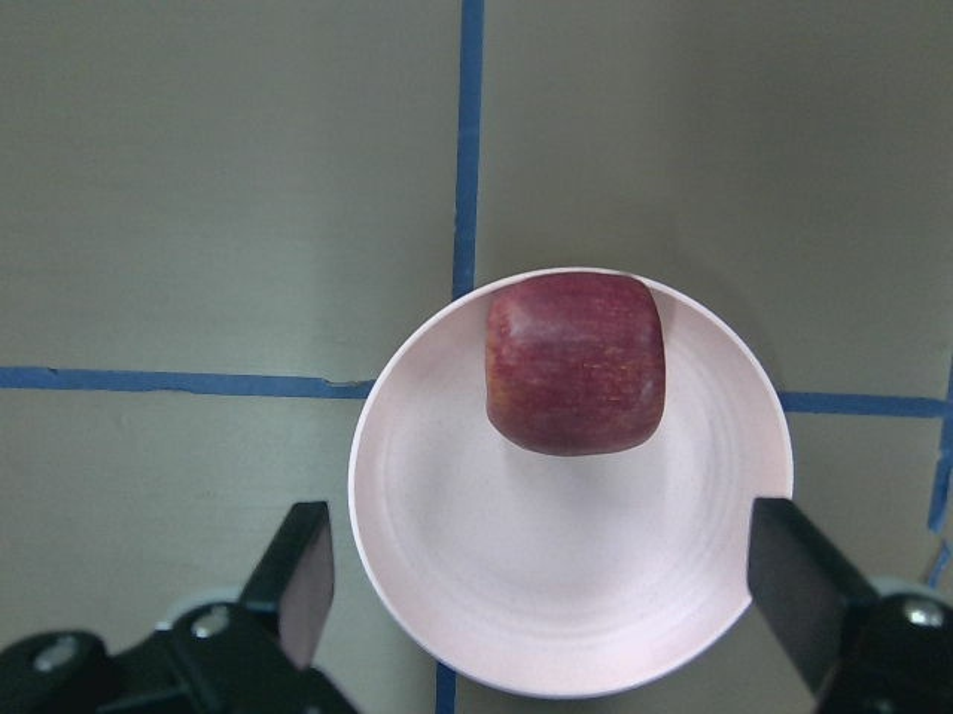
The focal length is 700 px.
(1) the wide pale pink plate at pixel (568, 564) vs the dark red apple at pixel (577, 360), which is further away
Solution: The wide pale pink plate, it's more distant.
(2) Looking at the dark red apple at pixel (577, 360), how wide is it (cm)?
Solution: Approximately 6.4 cm.
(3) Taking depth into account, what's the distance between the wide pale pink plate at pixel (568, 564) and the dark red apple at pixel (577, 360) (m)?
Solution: The distance is about 0.135 m.
